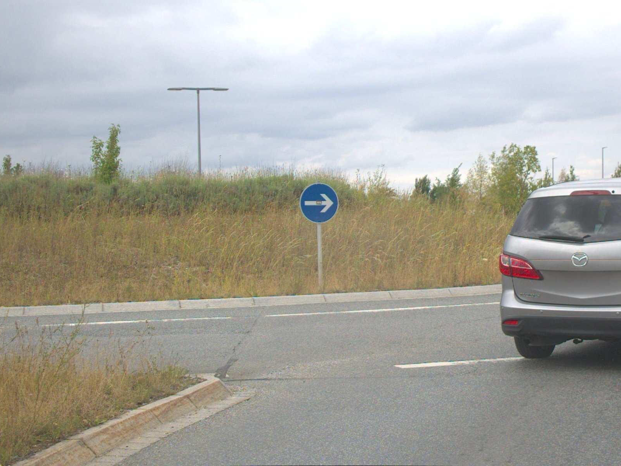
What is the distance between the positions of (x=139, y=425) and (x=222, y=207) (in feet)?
50.6

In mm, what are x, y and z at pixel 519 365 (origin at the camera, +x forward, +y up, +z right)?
(11089, -1099, 1750)

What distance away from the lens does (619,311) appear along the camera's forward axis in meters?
10.5

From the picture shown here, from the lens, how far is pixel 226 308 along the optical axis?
1746cm

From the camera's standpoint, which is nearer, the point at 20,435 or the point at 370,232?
the point at 20,435

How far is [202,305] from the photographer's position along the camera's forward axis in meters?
17.6

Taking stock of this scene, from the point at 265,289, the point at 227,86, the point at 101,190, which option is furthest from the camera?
the point at 227,86

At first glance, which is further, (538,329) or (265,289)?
(265,289)

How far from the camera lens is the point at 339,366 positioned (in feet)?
38.4

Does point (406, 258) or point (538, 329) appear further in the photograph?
point (406, 258)

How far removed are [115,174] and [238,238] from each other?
662cm

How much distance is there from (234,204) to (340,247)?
381 centimetres

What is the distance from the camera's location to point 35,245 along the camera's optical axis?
2200cm

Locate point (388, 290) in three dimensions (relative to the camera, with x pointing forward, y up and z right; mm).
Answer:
(19069, -823, 1120)

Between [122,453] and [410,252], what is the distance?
47.5 feet

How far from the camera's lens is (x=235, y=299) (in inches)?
701

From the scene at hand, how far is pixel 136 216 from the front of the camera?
2348cm

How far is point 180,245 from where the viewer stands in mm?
22042

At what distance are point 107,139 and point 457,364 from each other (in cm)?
1794

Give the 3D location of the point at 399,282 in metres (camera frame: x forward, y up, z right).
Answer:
(19.38, -0.72, 1.30)

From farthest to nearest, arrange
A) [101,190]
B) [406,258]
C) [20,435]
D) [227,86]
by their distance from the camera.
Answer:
[227,86] > [101,190] > [406,258] > [20,435]

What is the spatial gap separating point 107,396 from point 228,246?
1297 cm

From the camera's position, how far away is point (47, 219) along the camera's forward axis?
74.6 ft
